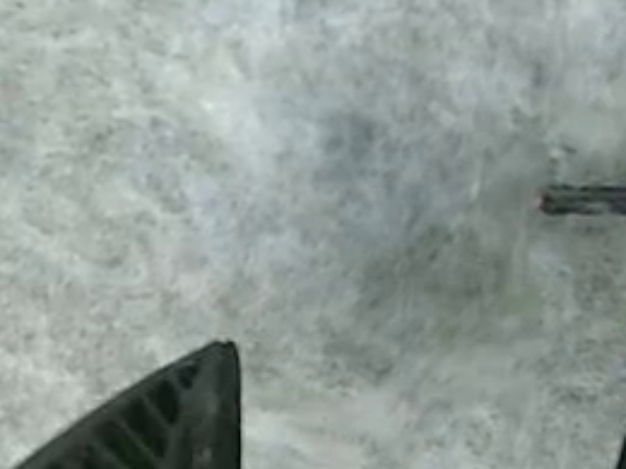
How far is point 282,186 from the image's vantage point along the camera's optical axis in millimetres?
152

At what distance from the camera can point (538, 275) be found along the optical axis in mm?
155

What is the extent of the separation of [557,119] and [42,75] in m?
0.072

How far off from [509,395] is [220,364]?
0.054 m

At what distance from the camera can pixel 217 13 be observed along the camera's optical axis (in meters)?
0.148

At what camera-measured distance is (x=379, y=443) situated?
6.23 inches

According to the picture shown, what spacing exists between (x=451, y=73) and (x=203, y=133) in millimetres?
36

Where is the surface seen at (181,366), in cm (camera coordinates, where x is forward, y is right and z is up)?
(12.0, -1.4, -1.5)

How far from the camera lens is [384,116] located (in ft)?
0.495

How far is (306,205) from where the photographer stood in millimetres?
153

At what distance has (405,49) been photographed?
15.0cm

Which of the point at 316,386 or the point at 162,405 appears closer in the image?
the point at 162,405

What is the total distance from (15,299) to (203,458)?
0.051 meters

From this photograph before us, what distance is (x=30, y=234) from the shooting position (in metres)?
0.151

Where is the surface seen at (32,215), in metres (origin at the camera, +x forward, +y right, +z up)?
(0.151, -0.039, 0.003)

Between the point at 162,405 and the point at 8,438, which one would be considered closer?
the point at 162,405

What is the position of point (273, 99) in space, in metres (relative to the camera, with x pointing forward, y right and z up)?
(0.150, -0.006, 0.019)

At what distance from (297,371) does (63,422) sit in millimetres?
34

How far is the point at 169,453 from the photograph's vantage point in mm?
109

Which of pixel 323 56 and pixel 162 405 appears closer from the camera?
pixel 162 405

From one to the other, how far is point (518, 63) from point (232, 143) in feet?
0.136
